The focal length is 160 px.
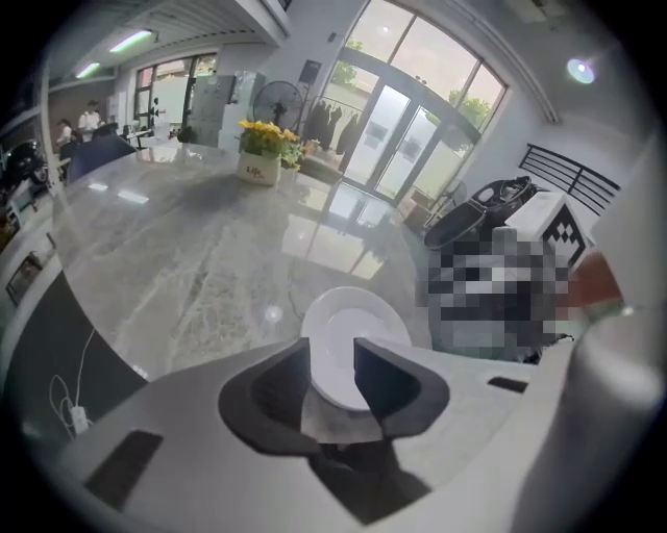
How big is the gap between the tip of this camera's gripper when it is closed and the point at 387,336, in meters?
0.128

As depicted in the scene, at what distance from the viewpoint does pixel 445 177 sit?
3186mm

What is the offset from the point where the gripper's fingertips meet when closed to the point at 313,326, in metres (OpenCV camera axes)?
(-0.028, 0.021, 0.062)

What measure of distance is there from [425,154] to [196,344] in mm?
4659

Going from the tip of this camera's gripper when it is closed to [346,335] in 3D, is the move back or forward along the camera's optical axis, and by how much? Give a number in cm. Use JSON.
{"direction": "forward", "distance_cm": 7.5}

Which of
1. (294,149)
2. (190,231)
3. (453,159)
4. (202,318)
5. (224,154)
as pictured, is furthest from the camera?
(453,159)

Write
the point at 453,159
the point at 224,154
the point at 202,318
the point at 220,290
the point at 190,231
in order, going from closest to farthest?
1. the point at 202,318
2. the point at 220,290
3. the point at 190,231
4. the point at 224,154
5. the point at 453,159

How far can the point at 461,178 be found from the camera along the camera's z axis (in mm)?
2909

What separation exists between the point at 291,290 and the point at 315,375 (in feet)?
0.366

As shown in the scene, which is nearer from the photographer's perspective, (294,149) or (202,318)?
(202,318)

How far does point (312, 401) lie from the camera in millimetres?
124

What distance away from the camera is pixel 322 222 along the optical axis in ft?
1.195

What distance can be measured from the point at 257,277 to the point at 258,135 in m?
0.368

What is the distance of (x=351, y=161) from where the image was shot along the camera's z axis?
333.8cm

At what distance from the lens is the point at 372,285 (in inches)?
10.84

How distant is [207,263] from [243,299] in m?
0.077

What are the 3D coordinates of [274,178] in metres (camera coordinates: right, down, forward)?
(-0.159, -0.241, 0.401)

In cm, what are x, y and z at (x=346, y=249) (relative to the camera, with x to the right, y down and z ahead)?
(3.4, -2.7, 32.3)

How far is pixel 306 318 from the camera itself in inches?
6.83

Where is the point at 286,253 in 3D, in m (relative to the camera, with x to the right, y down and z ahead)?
(-0.073, -0.015, 0.253)

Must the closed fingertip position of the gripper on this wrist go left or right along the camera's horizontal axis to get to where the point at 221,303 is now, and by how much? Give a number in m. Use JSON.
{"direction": "left", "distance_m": 0.136}

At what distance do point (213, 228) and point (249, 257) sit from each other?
3.75 inches

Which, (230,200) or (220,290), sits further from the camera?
(230,200)

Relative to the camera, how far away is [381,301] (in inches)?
9.10

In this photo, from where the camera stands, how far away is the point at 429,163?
3.107 metres

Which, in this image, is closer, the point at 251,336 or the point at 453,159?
the point at 251,336

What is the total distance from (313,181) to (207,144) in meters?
3.990
